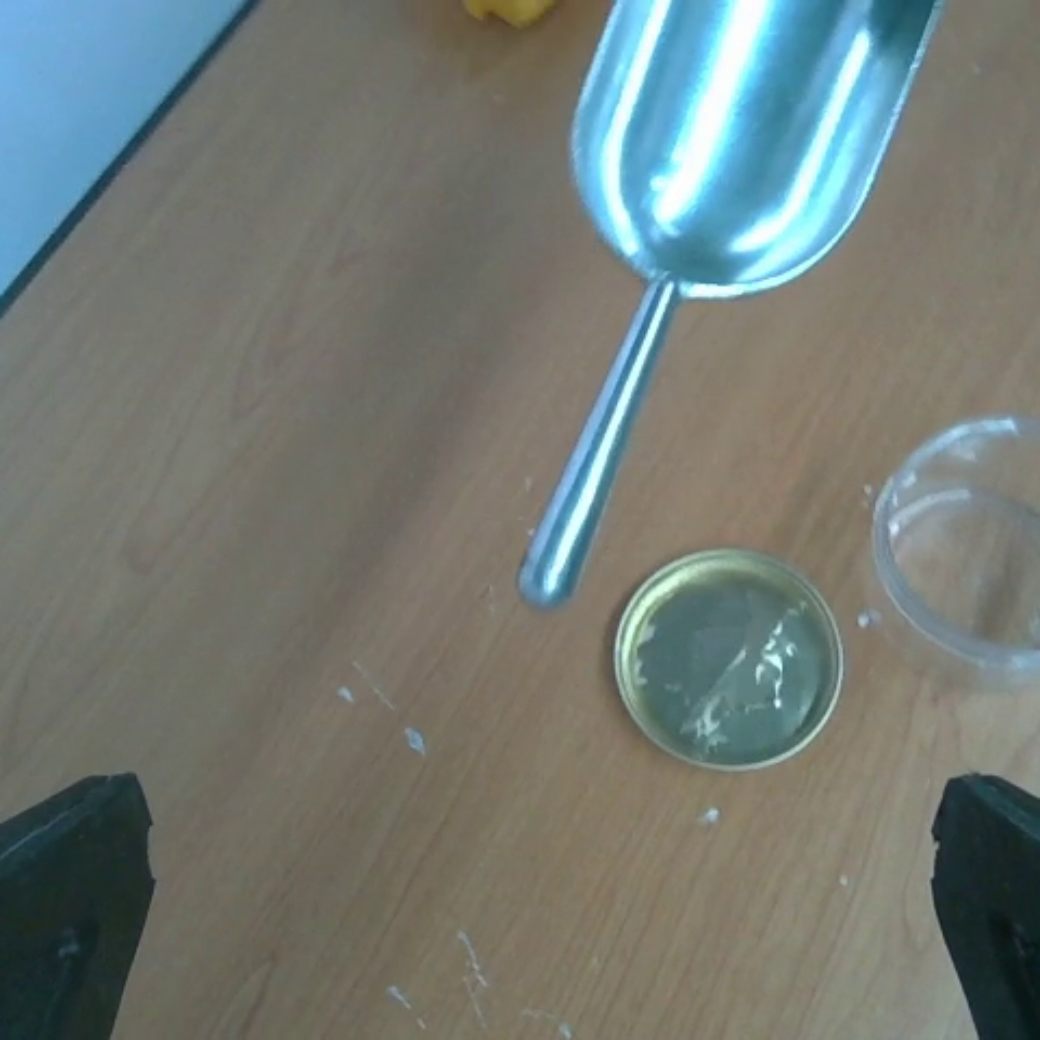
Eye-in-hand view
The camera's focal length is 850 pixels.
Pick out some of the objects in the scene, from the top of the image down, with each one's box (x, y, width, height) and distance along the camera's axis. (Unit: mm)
1. metal scoop: [518, 0, 424, 607]; 169 mm
2. metal jar lid: [615, 548, 228, 223]; 332 mm

